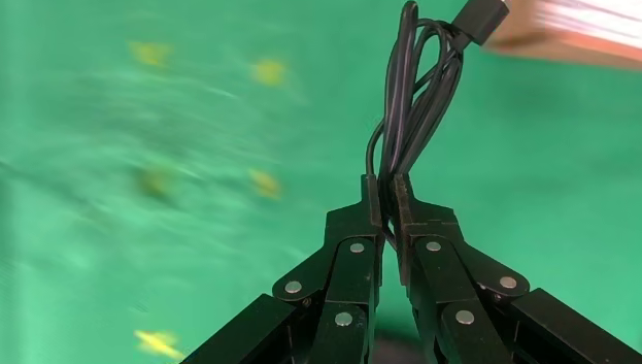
closer one (the box at (x=630, y=52), the point at (x=336, y=155)):
The point at (x=336, y=155).
distance from camera to the point at (x=151, y=8):
211 millimetres.
depth reading for the point at (x=360, y=28):
239 millimetres.
the point at (x=230, y=79) distance from lens:
225 millimetres.
Euclidean distance the point at (x=360, y=28) to the box at (x=630, y=52):
196 millimetres.
